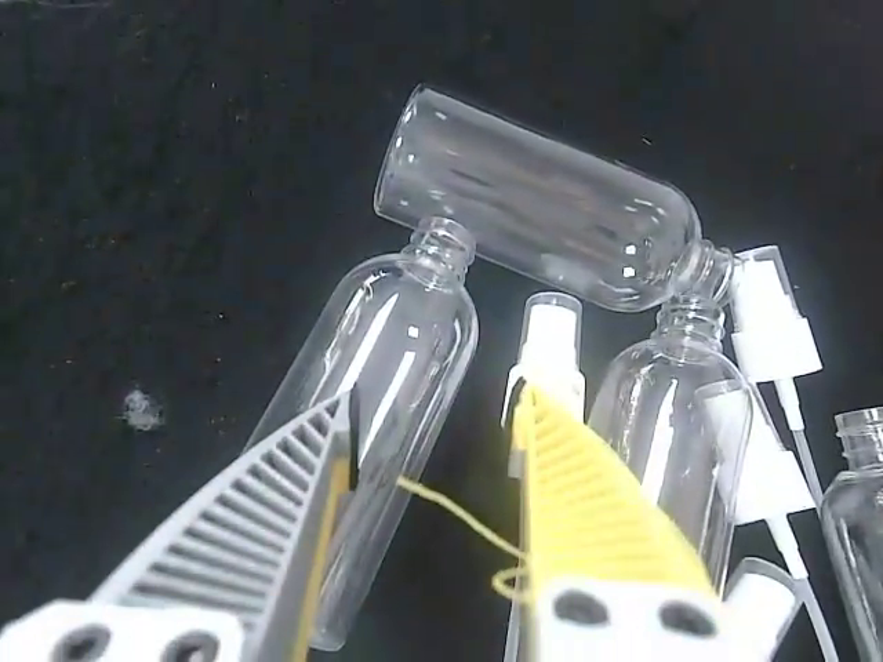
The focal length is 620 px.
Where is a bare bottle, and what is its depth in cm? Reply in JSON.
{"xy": [853, 497], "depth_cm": 18.0}
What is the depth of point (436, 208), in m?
0.176
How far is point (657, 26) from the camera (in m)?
0.260
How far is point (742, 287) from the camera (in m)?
0.203
